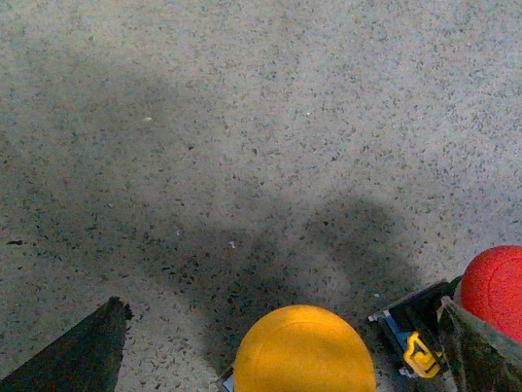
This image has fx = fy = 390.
[request] From the fingertips, how far forward (along the gripper axis) is the red-capped button at (514,296) in cm?
[reply] 0.8 cm.
[request] Before approaching the yellow button at (303,379), how far must I move horizontally and vertically to be lined up in cm?
[reply] Right by 0.6 cm, down by 1.2 cm.
[request] Camera view: the red-capped button at (514,296) left or right of the gripper?
[A] right [B] left
[reply] [A]
